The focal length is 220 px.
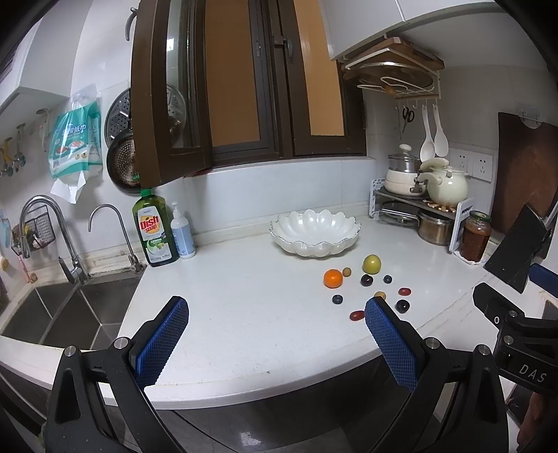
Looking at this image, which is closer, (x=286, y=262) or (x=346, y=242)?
(x=346, y=242)

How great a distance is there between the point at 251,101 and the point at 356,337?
34.57 inches

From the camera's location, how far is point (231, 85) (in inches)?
27.56

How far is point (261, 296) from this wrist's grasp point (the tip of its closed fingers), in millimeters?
355

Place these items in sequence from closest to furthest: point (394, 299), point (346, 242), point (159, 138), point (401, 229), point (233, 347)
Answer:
point (233, 347) → point (159, 138) → point (394, 299) → point (346, 242) → point (401, 229)

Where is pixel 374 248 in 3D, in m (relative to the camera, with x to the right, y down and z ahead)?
(0.305, 0.039, 0.620)

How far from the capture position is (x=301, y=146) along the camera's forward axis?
788 millimetres

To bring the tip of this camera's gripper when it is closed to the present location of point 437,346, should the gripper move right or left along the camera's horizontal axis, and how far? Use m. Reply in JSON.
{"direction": "right", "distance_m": 0.066}

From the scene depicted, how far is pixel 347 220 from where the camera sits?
69.7 cm

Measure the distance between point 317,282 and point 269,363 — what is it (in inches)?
9.58

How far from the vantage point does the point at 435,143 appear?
1.811ft

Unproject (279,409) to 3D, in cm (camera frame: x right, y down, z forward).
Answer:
(0.6, 30.2, 28.2)

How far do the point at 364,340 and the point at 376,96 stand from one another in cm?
90.7

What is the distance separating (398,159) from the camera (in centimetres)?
65.9

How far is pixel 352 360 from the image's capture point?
0.291 m

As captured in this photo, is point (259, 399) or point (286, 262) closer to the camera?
point (259, 399)

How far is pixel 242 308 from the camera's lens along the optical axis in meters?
0.434

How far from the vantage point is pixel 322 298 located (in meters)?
0.445

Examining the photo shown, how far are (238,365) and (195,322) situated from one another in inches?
5.71

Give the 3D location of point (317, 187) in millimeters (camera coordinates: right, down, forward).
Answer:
(158, -187, 802)

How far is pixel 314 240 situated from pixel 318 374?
464mm

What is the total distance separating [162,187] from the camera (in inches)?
25.39

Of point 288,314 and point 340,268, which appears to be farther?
point 340,268

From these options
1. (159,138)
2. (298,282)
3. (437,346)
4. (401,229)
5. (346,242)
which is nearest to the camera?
(437,346)

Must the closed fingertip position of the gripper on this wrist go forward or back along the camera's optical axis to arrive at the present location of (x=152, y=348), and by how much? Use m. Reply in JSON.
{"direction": "back", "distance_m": 0.061}

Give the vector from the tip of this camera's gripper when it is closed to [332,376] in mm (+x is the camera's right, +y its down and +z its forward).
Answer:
(93, 196, 159)

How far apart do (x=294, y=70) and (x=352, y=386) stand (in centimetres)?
99.5
